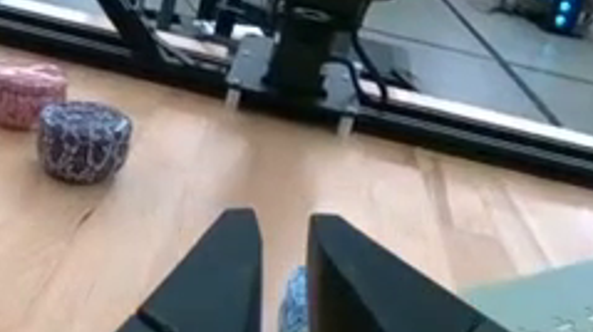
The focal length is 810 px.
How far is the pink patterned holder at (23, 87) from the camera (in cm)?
60.1
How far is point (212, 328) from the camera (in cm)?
7.2
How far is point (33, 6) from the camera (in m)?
0.843
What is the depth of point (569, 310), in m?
0.220
